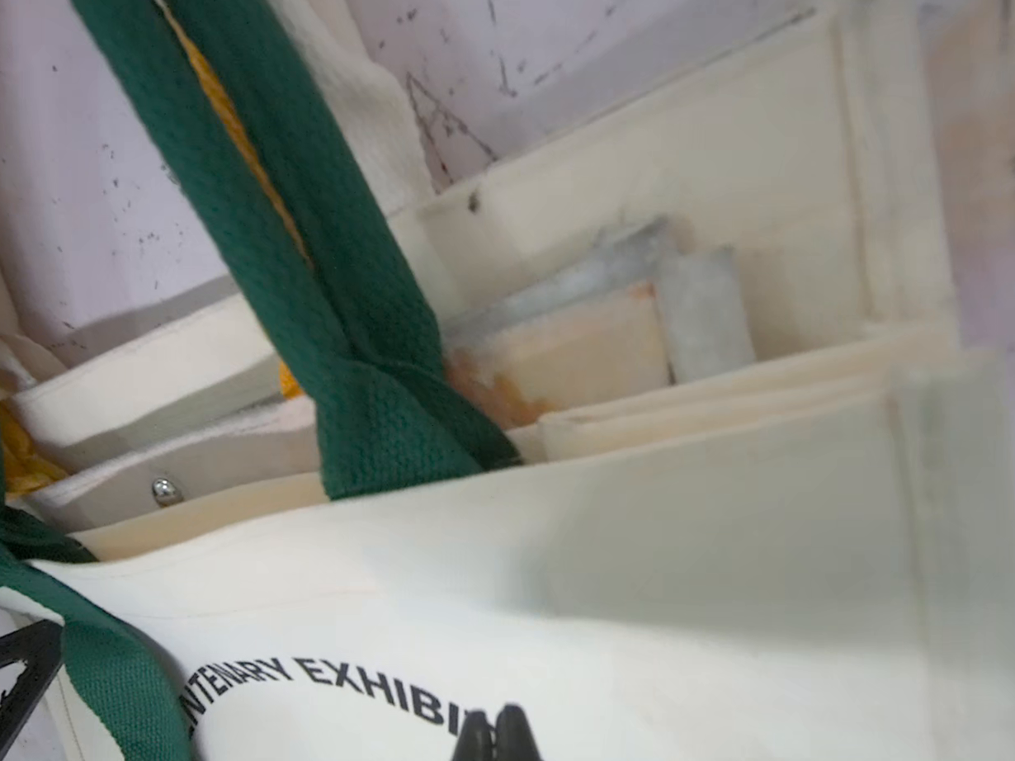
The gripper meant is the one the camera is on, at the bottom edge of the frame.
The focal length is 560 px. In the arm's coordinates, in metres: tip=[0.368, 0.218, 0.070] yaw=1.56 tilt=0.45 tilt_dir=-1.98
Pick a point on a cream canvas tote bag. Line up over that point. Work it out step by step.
Cream canvas tote bag: at (731, 607)
Spot straight below the gripper: (535, 653)
Gap right in the picture ≈ 0.036 m
Gap up in the picture ≈ 0.021 m
Picture right, in the arm's axes = (cos(yaw), sin(yaw)) = (cos(1.56), sin(1.56)) = (0.011, 1.000)
Picture up, in the arm's axes = (-sin(yaw), cos(yaw)) = (-1.000, 0.011)
Move = gap right × picture right + gap up × picture up = 0.036 × (0.011, 1.000) + 0.021 × (-1.000, 0.011) = (-0.021, 0.036) m
New position = tip + move = (0.368, 0.218) + (-0.021, 0.036) = (0.347, 0.254) m
Length of the move = √((-0.021)² + 0.036²) = 0.042 m
Lined up before moving (within 0.02 m)? 0.042 ≥ 0.02, so no
